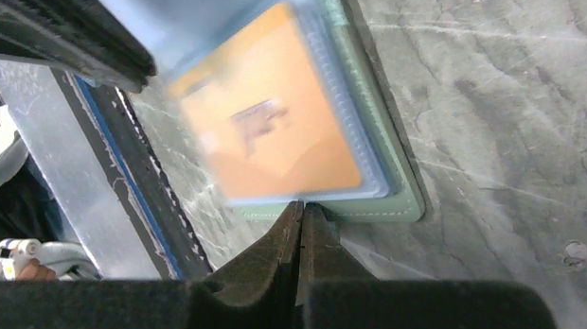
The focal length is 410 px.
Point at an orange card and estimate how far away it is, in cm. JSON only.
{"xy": [257, 112], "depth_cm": 14.0}
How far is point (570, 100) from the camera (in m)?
0.080
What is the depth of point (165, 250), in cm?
32.1
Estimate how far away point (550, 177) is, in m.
0.089
